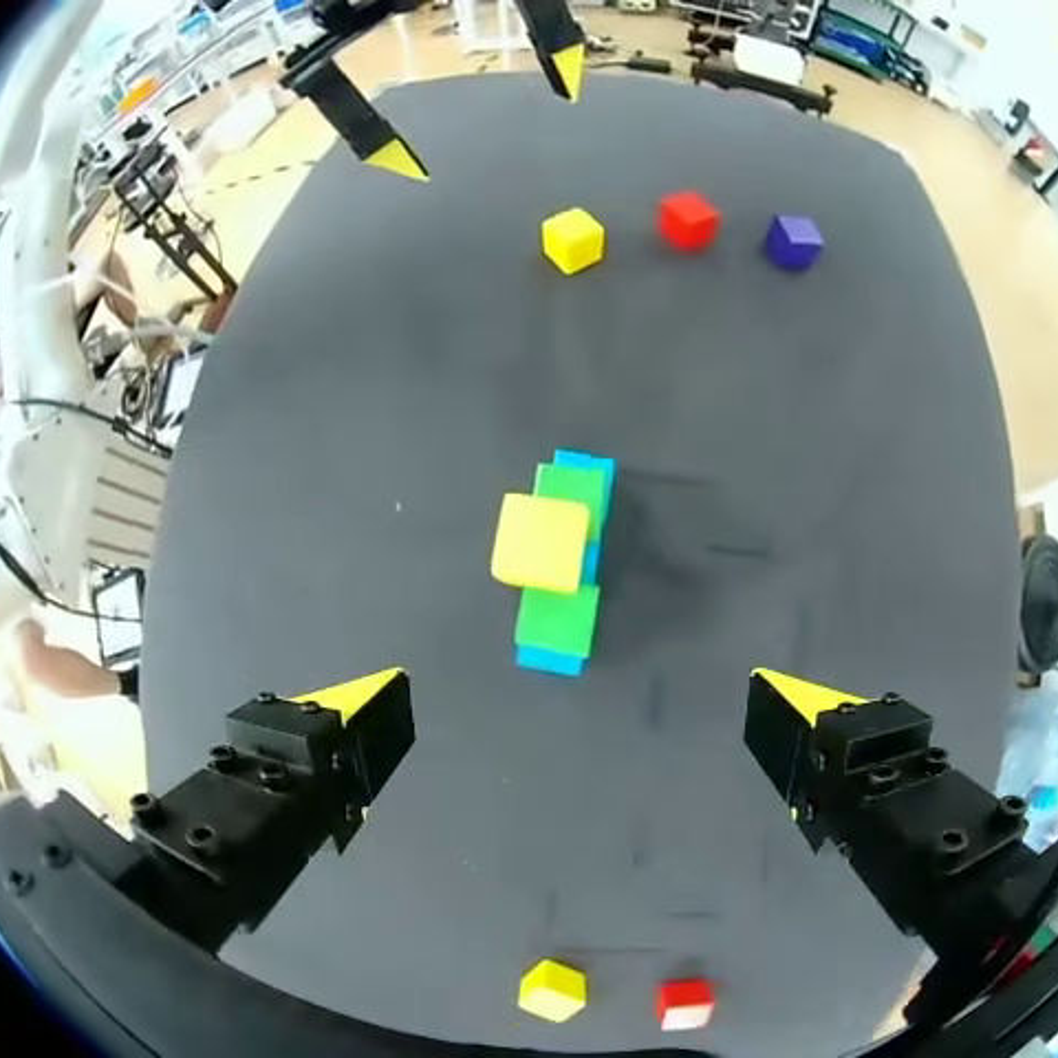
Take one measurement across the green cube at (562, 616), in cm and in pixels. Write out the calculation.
Real size: about 3.1 cm
Endpoints: (518, 609), (594, 622)
Size in the image = sqrt((594 - 518)^2 + (622 - 609)^2) = 77 px
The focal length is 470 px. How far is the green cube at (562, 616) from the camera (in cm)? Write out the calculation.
Depth = focal length * real size / size in the image = 470 * 3.1 / 77 = 18.9 cm
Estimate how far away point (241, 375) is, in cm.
26.7
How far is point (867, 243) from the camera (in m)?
0.312
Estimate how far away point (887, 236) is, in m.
0.316
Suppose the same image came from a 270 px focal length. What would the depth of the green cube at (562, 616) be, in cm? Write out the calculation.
Depth = focal length * real size / size in the image = 270 * 3.1 / 77 = 10.9 cm
